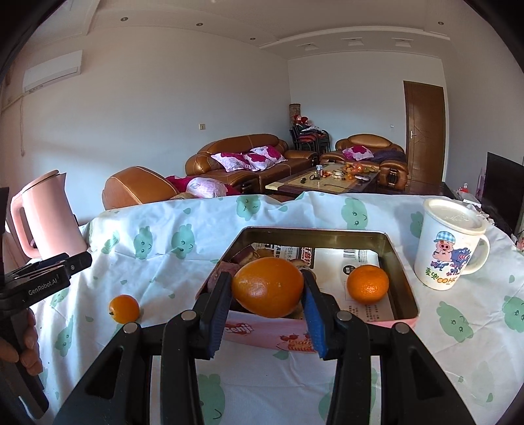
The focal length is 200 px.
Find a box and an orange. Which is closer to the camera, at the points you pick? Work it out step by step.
Box: at (244, 328), depth ≈ 15.3 cm
Orange: at (268, 286), depth ≈ 9.9 cm
Compare the depths: 9.9 < 15.3
Closer to the camera: orange
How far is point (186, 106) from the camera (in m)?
2.28
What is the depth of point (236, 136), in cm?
310.1
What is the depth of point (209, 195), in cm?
132.4
